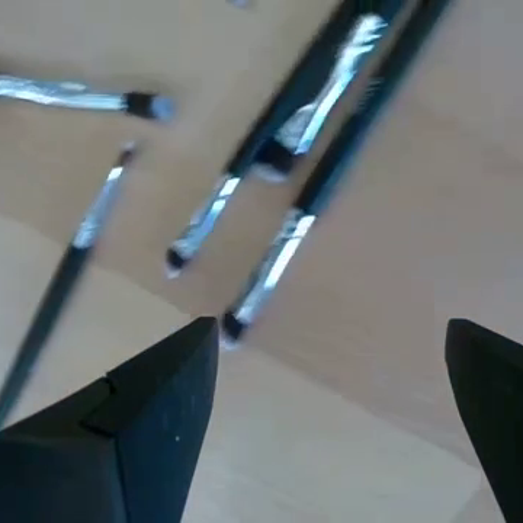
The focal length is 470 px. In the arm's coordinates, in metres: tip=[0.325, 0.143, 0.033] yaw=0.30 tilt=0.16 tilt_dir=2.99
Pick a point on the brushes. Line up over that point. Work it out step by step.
Brushes: pixel (288, 138)
Going straight down, the gripper lands at: (346, 276)
Offset right in the picture ≈ -0.018 m
Offset up in the picture ≈ 0.042 m
Picture right, in the arm's axes = (cos(yaw), sin(yaw)) = (cos(0.30), sin(0.30)) = (0.955, 0.296)
Picture up, in the arm's axes = (-sin(yaw), cos(yaw)) = (-0.296, 0.955)
Move = offset right × picture right + offset up × picture up = -0.018 × (0.955, 0.296) + 0.042 × (-0.296, 0.955) = (-0.030, 0.035) m
New position = tip + move = (0.325, 0.143) + (-0.030, 0.035) = (0.295, 0.178) m
Length of the move = √((-0.030)² + 0.035²) = 0.046 m
Lined up already (within 0.02 m)? 0.046 ≥ 0.02, so no
